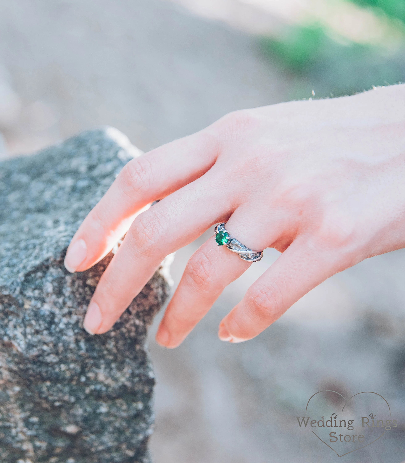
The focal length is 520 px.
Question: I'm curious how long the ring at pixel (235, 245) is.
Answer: 1.9 cm

